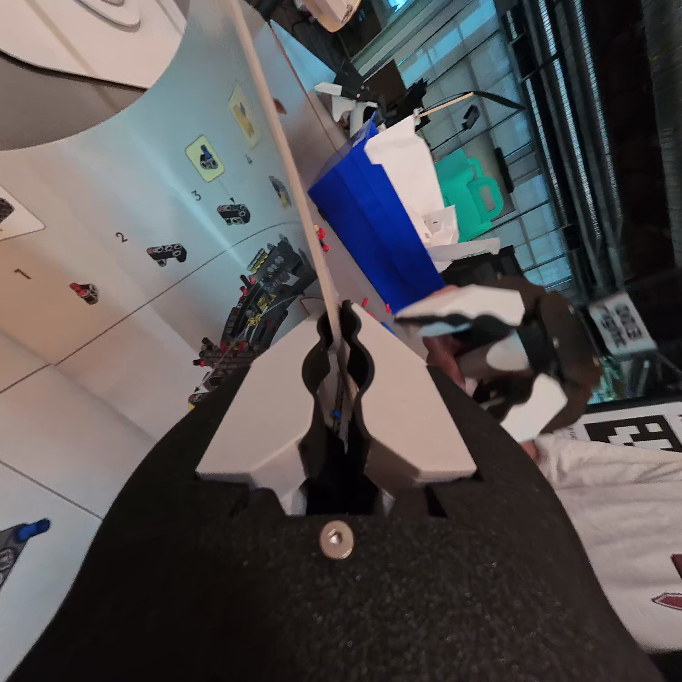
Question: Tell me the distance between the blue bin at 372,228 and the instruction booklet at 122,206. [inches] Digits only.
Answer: 12.0

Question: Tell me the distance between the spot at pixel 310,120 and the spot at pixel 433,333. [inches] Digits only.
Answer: 19.4

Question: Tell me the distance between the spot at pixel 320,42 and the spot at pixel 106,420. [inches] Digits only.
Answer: 215.4

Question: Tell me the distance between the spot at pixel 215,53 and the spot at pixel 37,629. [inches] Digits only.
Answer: 7.7

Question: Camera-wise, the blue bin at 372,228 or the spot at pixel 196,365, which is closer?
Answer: spot at pixel 196,365

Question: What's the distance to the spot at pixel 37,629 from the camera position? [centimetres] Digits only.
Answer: 7.6

